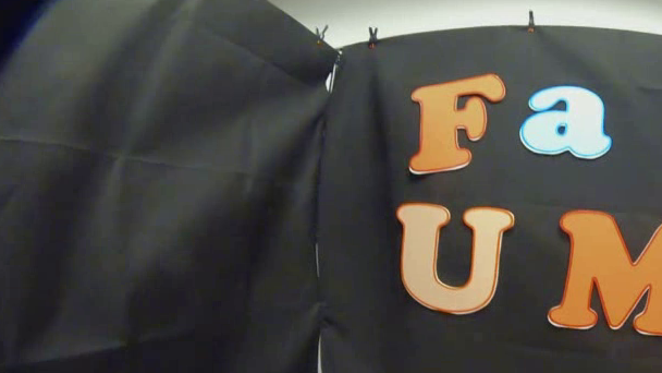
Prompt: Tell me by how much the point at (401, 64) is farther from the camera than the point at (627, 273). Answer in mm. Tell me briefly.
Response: Approximately 559 millimeters.

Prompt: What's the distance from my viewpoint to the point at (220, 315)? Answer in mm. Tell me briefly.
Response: Around 783 millimeters.

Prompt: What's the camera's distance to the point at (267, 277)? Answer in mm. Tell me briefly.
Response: I'd estimate 925 millimeters.

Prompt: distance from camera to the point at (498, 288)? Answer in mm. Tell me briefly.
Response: It's about 719 millimeters away.

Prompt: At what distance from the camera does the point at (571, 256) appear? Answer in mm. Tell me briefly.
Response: I'd say 624 millimeters.

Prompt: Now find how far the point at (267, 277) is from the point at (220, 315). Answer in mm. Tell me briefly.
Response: roughly 190 millimeters

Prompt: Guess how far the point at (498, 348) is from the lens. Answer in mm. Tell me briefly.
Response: It's roughly 682 millimeters from the lens.

